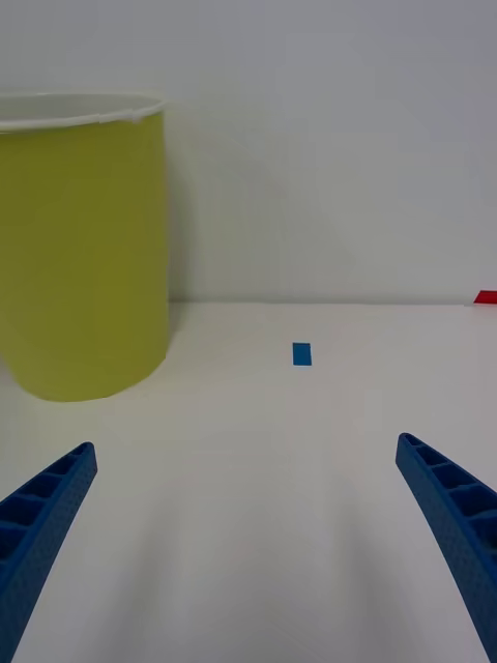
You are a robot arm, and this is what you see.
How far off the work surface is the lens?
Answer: 25.9cm.
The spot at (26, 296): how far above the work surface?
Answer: 11.5cm.
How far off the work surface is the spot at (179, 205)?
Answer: 12.3cm.
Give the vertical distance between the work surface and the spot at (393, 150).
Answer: 17.9cm.
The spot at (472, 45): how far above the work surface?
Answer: 26.6cm.
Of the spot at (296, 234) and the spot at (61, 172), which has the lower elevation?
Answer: The spot at (296, 234).
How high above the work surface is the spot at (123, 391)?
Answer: 0.0cm.
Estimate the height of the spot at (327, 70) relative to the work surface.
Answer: 24.7cm.
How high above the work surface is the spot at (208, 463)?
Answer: 0.0cm.
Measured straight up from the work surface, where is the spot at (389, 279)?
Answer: 3.5cm.
